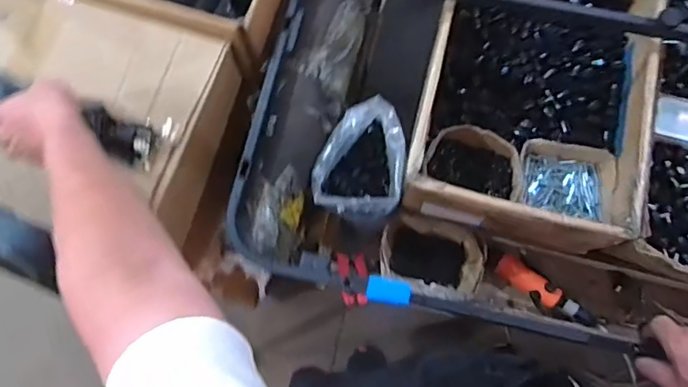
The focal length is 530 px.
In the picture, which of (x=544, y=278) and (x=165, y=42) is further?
(x=544, y=278)

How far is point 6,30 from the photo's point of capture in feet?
2.62

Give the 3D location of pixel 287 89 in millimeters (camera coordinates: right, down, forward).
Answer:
(-84, -157, 793)

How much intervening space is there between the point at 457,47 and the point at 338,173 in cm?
32.5

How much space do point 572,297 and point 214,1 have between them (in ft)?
2.61

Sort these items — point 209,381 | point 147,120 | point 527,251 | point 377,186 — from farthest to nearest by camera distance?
point 527,251 > point 377,186 > point 147,120 > point 209,381

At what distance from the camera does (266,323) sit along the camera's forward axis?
4.518 feet

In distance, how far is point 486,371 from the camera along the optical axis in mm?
560

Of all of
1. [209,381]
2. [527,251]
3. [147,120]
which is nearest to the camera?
[209,381]

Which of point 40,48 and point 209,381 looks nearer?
point 209,381

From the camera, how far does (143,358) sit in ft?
1.17

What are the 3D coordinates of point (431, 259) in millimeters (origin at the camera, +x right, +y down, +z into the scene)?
(163, 122, 986)

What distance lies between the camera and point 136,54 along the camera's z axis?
781mm

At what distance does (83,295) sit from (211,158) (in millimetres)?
439

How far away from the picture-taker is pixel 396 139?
0.81 meters

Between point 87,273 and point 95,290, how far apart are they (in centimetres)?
1.5

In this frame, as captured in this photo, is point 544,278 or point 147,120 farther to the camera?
point 544,278

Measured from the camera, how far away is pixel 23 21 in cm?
80.2

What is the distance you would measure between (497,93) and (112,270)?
735mm

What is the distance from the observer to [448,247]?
3.205 ft

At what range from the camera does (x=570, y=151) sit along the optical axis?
2.905ft

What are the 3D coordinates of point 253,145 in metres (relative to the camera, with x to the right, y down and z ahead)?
(-0.129, -0.069, 0.760)

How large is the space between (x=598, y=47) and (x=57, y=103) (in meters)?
0.86
